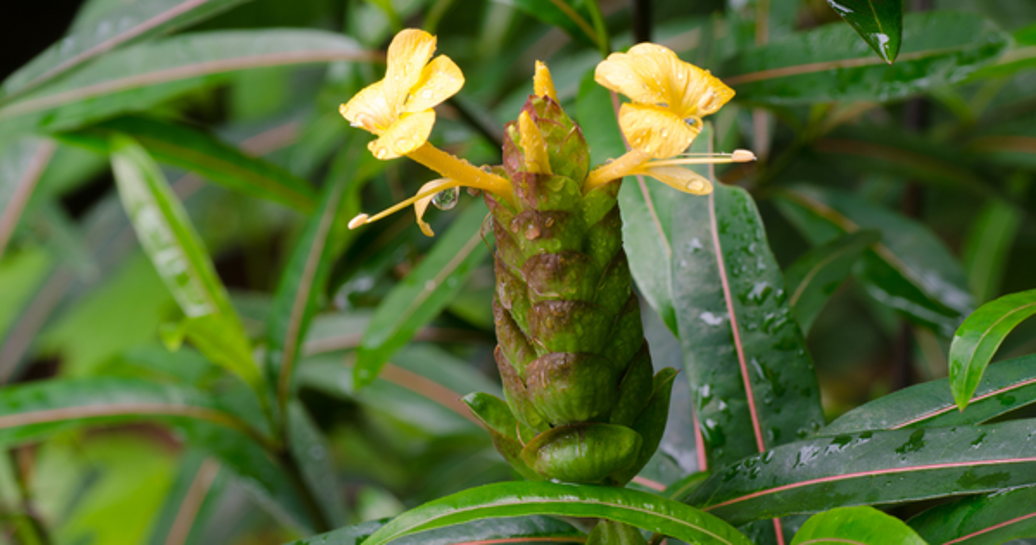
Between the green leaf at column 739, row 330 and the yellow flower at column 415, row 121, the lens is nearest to the yellow flower.
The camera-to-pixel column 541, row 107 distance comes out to 0.145 metres.
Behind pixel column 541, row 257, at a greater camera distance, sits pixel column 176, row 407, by 0.127 metres.
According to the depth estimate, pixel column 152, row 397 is 0.268 metres from the camera.
